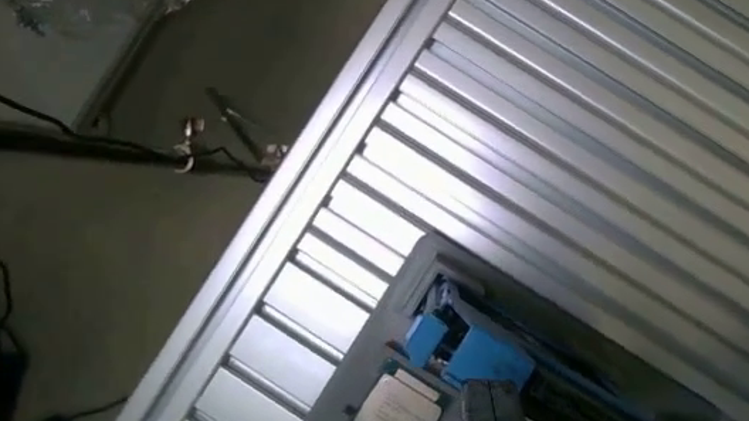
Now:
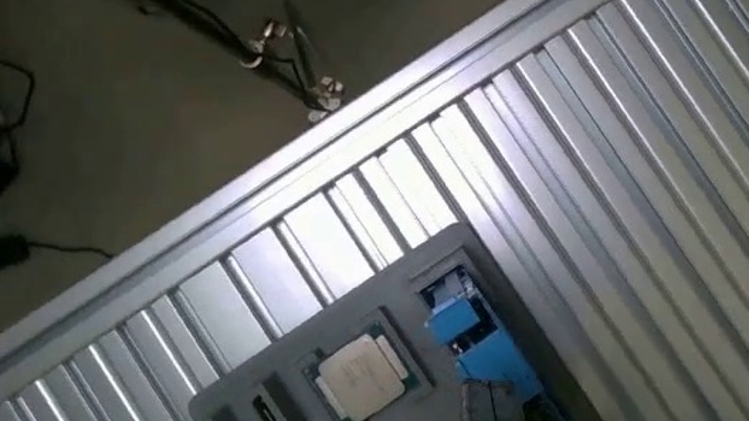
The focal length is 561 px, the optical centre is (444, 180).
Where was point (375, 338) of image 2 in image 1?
[393, 374]
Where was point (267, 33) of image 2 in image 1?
[188, 132]
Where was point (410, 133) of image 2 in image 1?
[347, 172]
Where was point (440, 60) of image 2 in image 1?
[347, 87]
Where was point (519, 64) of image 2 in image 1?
[418, 64]
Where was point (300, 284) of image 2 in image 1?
[305, 354]
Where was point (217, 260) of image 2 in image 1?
[220, 366]
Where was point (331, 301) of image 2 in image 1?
[341, 357]
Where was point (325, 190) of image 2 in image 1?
[291, 258]
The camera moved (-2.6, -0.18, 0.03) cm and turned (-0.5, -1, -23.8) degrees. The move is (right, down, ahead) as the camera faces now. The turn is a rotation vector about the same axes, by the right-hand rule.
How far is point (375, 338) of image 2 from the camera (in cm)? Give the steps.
In image 1: (393, 374)
Lens distortion: small
Corrected for the turn = (393, 374) rotated by (0.5, 1, 23.8) degrees = (330, 333)
Parallax in x = 330 - 375 = -45 px
Pixels from centre = 330 - 444 = -114 px
Depth = (focal length · move right - pixels from centre · move ahead) / parallax = (561 · (-2.6) - (-114) · 0.03) / (-45) = (-1458.6 - (-3.42)) / (-45) = -1455.18 / (-45) = 32.3 cm
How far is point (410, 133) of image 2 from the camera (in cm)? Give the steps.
In image 1: (347, 172)
Lens distortion: small
Corrected for the turn = (347, 172) rotated by (0.5, 1, 23.8) degrees = (369, 131)
Parallax in x = 369 - 410 = -41 px
Pixels from centre = 369 - 444 = -75 px
Depth = (focal length · move right - pixels from centre · move ahead) / parallax = (561 · (-2.6) - (-75) · 0.03) / (-41) = (-1458.6 - (-2.25)) / (-41) = -1456.35 / (-41) = 35.5 cm
